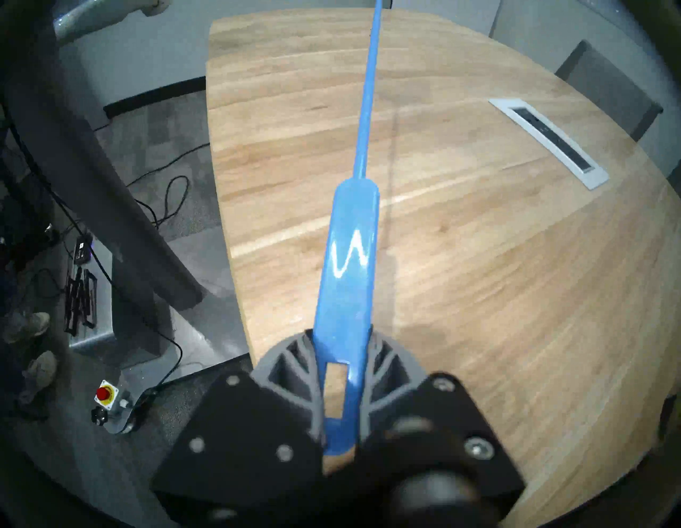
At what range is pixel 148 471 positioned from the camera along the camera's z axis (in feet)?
2.131

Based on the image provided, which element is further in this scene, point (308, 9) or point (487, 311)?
point (308, 9)

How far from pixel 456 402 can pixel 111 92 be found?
256.6 cm

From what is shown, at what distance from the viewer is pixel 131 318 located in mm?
666

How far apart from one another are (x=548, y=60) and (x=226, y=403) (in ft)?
10.323

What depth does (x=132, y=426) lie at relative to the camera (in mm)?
696

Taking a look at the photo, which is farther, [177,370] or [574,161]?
[177,370]

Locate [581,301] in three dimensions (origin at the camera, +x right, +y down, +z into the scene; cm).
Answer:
(25.5, 4.6, 22.9)

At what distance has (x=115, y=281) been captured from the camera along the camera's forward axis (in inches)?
24.93

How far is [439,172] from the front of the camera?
1.016ft

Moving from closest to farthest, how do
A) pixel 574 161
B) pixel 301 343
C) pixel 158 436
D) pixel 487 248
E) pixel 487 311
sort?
pixel 301 343
pixel 487 311
pixel 487 248
pixel 574 161
pixel 158 436

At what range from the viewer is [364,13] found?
752 mm

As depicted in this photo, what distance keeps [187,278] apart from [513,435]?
2.895 ft

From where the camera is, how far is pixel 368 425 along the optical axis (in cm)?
6.3

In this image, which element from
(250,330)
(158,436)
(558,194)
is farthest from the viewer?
(158,436)

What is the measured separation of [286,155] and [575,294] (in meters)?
0.356

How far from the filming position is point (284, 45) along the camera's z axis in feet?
1.677

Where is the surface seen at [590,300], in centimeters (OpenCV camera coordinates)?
(27.2, 4.5, 23.0)

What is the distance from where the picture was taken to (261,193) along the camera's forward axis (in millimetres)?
268

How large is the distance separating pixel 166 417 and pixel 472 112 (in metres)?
1.170

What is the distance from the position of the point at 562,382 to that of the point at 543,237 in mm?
161

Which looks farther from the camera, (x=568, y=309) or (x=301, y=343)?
(x=568, y=309)

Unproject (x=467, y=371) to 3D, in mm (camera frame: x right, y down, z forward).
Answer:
(101, 88, 189)
